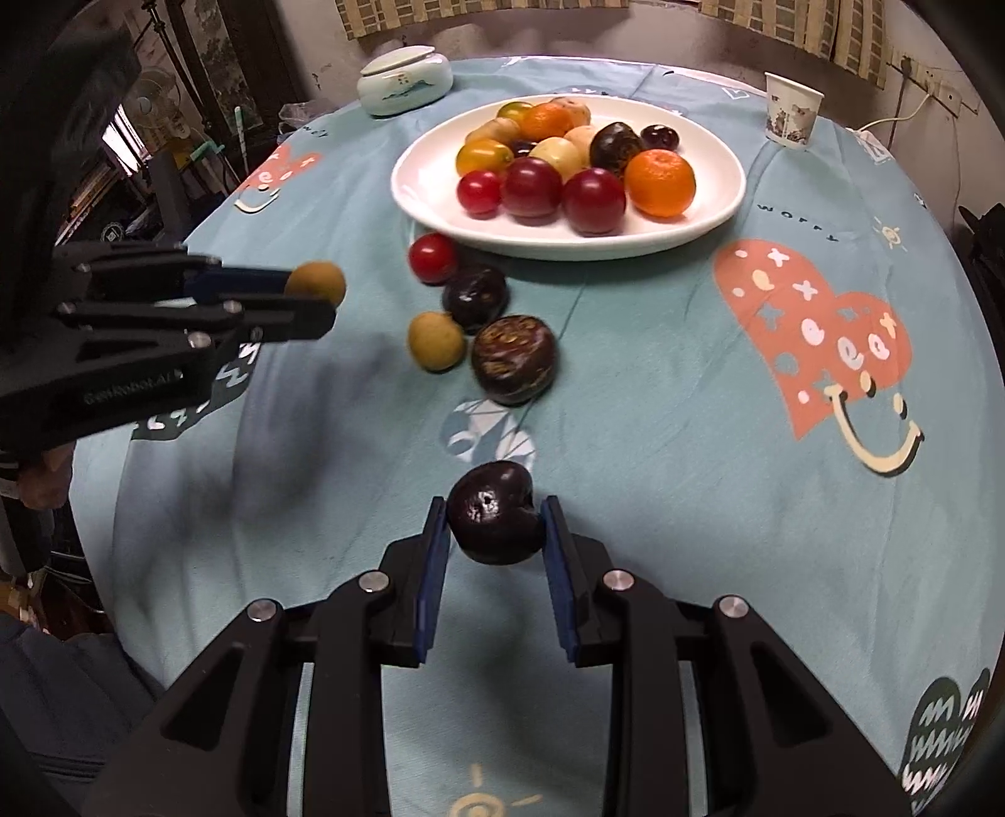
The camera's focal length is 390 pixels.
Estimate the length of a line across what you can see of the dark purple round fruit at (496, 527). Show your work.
True size ≈ 3.1 cm
Edge pixels: (481, 465), (506, 565)
Apparent size = √((506 - 481)² + (565 - 465)²) = 103 px
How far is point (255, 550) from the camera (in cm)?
15.9
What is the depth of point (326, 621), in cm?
6.1
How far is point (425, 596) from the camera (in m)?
0.08
